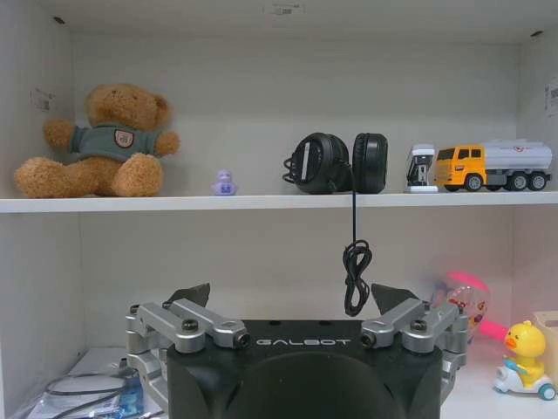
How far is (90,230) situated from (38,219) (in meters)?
0.14

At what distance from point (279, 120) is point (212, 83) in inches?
6.23

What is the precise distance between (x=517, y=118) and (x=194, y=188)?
73.1cm

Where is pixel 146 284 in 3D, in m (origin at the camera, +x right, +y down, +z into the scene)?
(-0.274, 0.153, 0.725)

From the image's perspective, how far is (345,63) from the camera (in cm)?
72.3

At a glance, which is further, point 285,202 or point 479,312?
point 479,312

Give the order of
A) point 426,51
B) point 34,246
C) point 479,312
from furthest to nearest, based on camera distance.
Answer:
point 426,51
point 479,312
point 34,246

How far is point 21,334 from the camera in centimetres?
52.0

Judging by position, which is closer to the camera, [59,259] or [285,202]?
[285,202]

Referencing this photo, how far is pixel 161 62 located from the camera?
0.69 m

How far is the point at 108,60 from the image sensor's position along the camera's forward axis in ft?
2.25

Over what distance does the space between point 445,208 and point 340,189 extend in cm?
36.8

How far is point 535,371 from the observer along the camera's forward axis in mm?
567

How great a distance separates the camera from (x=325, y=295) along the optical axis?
75.6 cm

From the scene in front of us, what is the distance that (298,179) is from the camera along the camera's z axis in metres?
0.56

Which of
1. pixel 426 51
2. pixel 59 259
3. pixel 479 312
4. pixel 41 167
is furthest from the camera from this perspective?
pixel 426 51

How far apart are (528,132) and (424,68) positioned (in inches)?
10.32

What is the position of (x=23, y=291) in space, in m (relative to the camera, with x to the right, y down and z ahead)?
(-0.389, 0.122, 0.524)

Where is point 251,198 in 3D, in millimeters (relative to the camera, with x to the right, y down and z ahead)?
(-34, -20, 493)

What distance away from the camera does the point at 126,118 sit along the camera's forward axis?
1.974 feet

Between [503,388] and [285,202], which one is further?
[503,388]

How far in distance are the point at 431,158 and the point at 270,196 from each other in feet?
0.94

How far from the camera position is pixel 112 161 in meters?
0.58
